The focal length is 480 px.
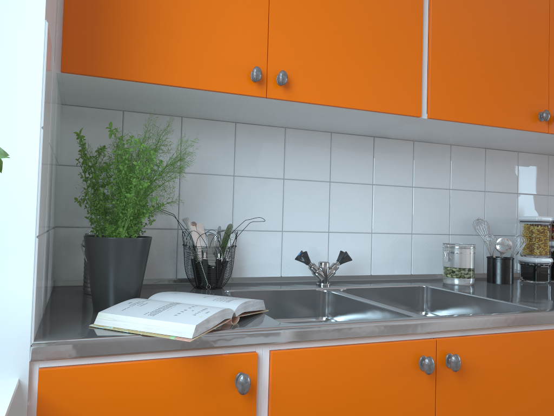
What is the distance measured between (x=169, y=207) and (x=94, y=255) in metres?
0.53

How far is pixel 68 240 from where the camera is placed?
1453mm

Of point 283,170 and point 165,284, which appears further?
point 283,170

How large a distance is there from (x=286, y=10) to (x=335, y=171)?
649 millimetres

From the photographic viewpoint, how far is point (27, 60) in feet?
2.68

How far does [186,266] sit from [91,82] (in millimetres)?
658

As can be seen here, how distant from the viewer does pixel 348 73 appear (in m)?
1.40

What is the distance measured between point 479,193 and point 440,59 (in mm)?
748

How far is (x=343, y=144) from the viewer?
1803 millimetres

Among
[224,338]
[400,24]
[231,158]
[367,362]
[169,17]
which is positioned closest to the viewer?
[224,338]

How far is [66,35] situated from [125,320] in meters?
0.69

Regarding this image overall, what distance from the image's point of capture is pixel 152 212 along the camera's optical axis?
1370 mm

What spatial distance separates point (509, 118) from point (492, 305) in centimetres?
64

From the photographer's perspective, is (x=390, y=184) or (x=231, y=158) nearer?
(x=231, y=158)

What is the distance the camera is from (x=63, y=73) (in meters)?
1.14

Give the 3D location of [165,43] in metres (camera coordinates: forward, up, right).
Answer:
(1.21, 0.40, -0.24)

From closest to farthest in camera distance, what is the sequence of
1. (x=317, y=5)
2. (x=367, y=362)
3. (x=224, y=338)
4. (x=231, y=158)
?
(x=224, y=338), (x=367, y=362), (x=317, y=5), (x=231, y=158)

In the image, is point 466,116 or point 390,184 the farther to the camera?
point 390,184

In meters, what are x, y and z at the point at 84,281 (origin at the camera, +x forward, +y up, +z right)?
(1.31, -0.22, -0.49)

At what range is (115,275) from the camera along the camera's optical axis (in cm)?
105

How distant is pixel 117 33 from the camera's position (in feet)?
3.84

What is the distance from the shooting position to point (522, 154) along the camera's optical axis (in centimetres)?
213

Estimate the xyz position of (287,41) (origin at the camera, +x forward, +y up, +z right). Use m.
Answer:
(1.33, 0.45, 0.07)
